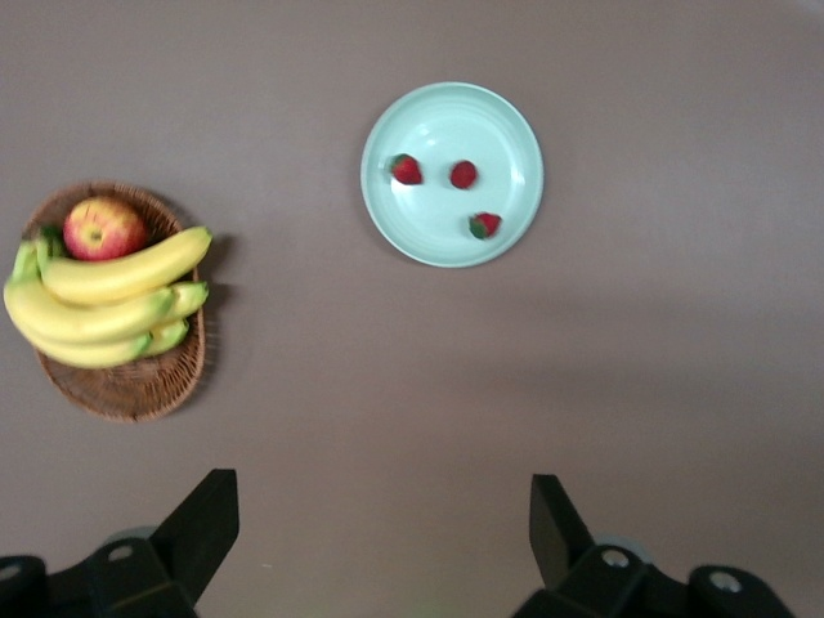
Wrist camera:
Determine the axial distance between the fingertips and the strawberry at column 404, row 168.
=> The remaining forward travel before the fingers are even with the strawberry at column 404, row 168 is 39.7 cm.
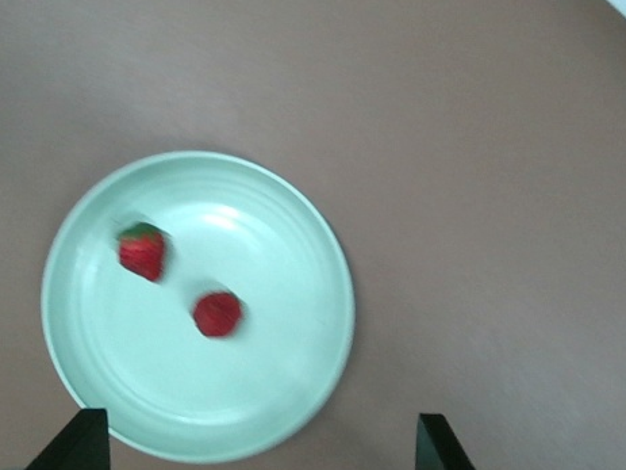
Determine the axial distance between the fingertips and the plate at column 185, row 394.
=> The remaining forward travel before the fingers are even with the plate at column 185, row 394 is 18.6 cm.
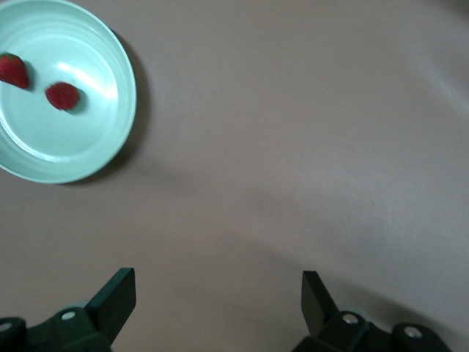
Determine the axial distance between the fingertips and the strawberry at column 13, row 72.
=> The remaining forward travel before the fingers are even with the strawberry at column 13, row 72 is 15.9 cm.
